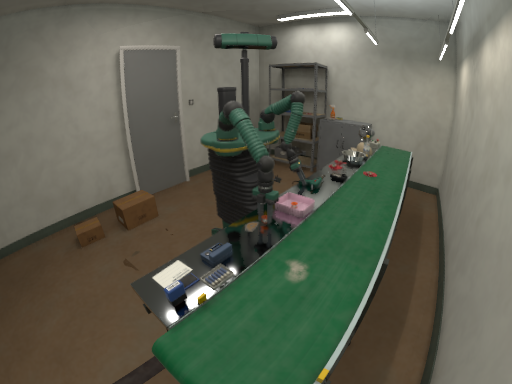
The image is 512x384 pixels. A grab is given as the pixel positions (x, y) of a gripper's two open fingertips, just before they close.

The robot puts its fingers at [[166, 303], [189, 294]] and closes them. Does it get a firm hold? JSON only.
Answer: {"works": false, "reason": "slips"}

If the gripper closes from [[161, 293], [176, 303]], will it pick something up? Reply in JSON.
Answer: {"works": true}

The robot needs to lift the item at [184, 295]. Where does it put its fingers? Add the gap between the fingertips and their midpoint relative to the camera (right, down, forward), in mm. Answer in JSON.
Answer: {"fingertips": [[163, 296], [187, 288]], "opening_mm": 79, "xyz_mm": [-247, 309, 637]}

